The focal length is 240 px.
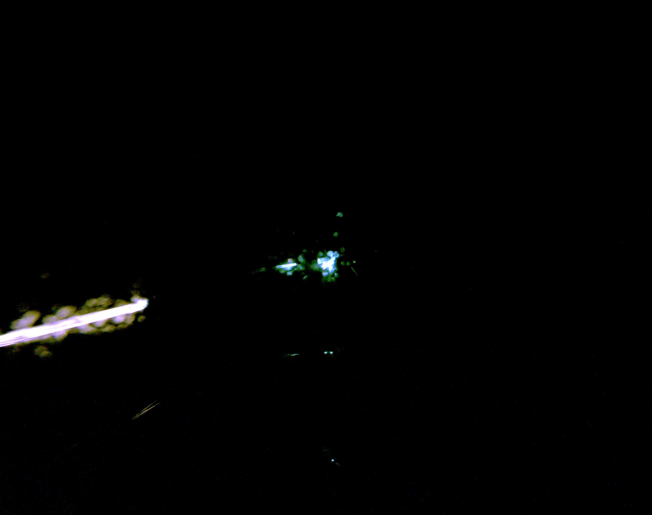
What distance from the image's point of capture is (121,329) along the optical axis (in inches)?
167

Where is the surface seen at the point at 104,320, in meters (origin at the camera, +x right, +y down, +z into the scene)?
(-3.86, 1.08, 4.15)

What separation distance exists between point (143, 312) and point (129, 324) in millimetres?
250

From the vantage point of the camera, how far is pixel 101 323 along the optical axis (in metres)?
4.15

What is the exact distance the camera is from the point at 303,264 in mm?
34056

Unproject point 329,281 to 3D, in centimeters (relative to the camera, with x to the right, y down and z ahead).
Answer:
(-6, 157, 1564)

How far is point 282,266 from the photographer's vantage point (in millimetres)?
33566

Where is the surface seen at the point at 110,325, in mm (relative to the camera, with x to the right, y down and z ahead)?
(-3758, 1163, 4167)

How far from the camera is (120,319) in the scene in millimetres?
4224

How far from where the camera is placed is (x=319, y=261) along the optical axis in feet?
203

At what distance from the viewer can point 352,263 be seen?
43.2 m

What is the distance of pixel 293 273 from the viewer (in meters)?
33.8

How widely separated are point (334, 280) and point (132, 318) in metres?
12.2

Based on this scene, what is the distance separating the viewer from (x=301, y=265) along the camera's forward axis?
34.0 metres
